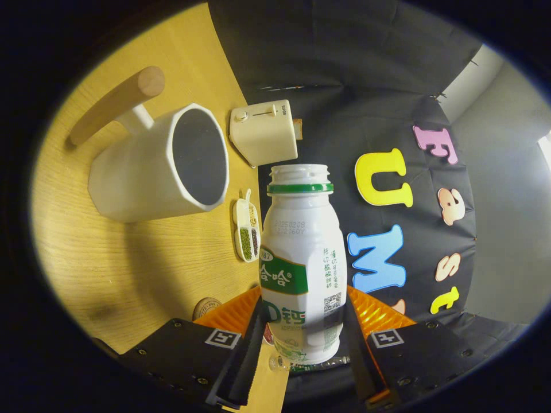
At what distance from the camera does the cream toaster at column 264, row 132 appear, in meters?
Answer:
Somewhere near 0.429 m.
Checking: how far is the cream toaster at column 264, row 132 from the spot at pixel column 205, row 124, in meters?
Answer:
Looks like 0.331 m.
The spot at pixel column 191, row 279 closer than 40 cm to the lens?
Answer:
Yes.
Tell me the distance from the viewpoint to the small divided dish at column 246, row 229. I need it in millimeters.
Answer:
Somewhere near 466 mm.
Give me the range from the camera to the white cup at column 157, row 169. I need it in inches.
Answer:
Roughly 3.3 in from the viewpoint.
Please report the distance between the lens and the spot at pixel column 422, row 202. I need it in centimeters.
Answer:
I'd say 75.5 cm.
